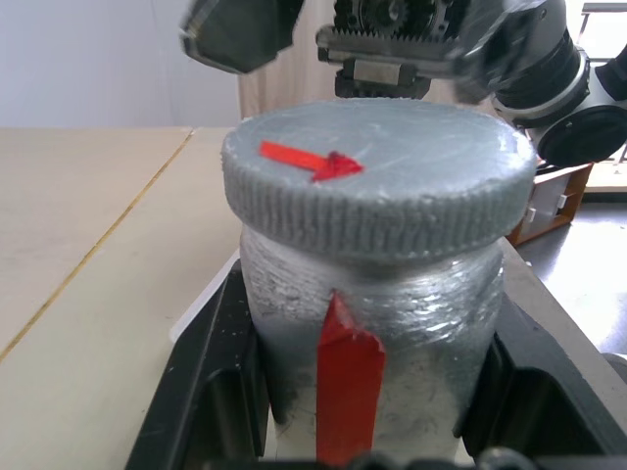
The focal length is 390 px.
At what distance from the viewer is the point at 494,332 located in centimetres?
6.4

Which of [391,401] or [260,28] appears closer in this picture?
[391,401]

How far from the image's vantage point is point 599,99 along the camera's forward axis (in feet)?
0.91

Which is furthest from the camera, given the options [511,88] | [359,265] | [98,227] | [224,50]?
[98,227]

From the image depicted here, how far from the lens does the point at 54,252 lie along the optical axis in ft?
1.11

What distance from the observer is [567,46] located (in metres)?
0.25

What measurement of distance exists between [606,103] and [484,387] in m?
0.31

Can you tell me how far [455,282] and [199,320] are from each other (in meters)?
0.04

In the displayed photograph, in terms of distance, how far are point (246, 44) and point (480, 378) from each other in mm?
102

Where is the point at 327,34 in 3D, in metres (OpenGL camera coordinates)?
(0.005, 0.070, -0.131)

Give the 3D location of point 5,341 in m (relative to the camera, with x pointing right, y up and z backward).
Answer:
(-0.204, -0.070, -0.250)

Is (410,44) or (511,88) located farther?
(511,88)

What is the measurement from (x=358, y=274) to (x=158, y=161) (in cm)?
54.1

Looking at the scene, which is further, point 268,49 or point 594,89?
point 594,89

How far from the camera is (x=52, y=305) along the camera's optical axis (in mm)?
278

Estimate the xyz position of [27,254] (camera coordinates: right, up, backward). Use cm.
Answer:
(-25.4, -1.6, -33.6)

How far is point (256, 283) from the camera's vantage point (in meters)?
0.06

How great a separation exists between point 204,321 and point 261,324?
0.035 ft

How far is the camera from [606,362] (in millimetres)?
231

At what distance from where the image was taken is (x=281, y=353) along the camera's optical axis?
0.06m

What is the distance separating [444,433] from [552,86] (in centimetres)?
28.3

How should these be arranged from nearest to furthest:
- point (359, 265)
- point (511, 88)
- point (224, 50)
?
point (359, 265)
point (224, 50)
point (511, 88)

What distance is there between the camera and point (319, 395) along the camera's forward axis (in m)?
0.06
